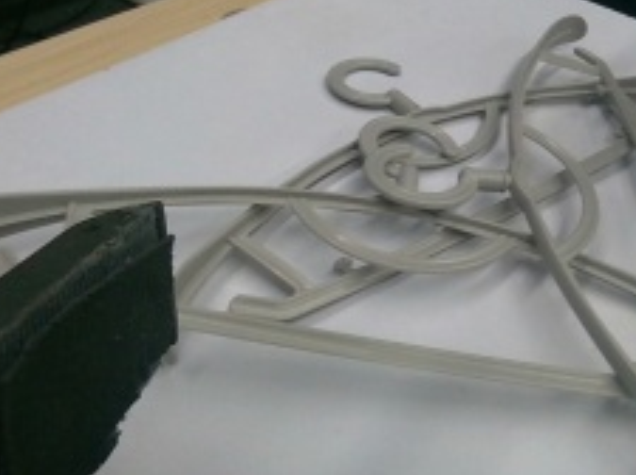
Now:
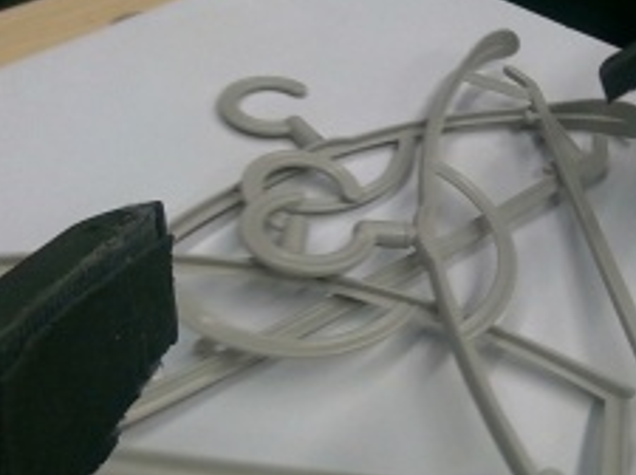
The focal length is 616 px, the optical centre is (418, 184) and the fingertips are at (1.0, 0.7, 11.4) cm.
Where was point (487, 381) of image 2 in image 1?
[582, 293]
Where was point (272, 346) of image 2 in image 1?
[404, 263]
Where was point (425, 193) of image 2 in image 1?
[515, 150]
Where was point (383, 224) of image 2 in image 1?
[483, 172]
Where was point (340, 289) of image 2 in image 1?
[450, 223]
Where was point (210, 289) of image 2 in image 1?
[343, 223]
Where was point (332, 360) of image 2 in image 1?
[450, 277]
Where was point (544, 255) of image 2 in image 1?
[621, 203]
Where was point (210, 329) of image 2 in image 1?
[351, 248]
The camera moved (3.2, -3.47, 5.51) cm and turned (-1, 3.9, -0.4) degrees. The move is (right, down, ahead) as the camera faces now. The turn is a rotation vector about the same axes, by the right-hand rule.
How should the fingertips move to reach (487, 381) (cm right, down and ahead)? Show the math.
Match in image 1: (582, 293)
Lens distortion: small
Corrected for the turn = (582, 293) rotated by (1, -3.9, 0.4) degrees = (537, 281)
Shift in y = 281 - 381 = -100 px
Pixels from centre = 281 - 184 = 97 px
Depth = (focal length * move down - pixels from centre * move ahead) / shift = (616 * (-3.47) - 97 * 5.51) / (-100) = (-2137.52 - 534.47) / (-100) = -2671.99 / (-100) = 26.7 cm
Right of the camera = (x - centre x) * depth / focal length = (487 - 418) * 26.7 / 616 = 3.0 cm
Down from the camera = (y - centre y) * depth / focal length = (381 - 184) * 26.7 / 616 = 8.5 cm
Offset = (right, down, depth) - fingertips = (3.0, 8.5, 26.7) - (1.0, 0.7, 11.4) = (2.0, 7.8, 15.3) cm
Between the fingers? no
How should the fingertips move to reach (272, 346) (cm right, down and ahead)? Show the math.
Match in image 1: (404, 263)
Lens distortion: small
Corrected for the turn = (404, 263) rotated by (1, -3.9, 0.4) degrees = (361, 252)
Shift in y = 252 - 346 = -94 px
Pixels from centre = 252 - 184 = 68 px
Depth = (focal length * move down - pixels from centre * move ahead) / shift = (616 * (-3.47) - 68 * 5.51) / (-94) = (-2137.52 - 374.68) / (-94) = -2512.2 / (-94) = 26.7 cm
Right of the camera = (x - centre x) * depth / focal length = (272 - 418) * 26.7 / 616 = -6.3 cm
Down from the camera = (y - centre y) * depth / focal length = (346 - 184) * 26.7 / 616 = 7.0 cm
Offset = (right, down, depth) - fingertips = (-6.3, 7.0, 26.7) - (1.0, 0.7, 11.4) = (-7.3, 6.3, 15.3) cm
Between the fingers? no
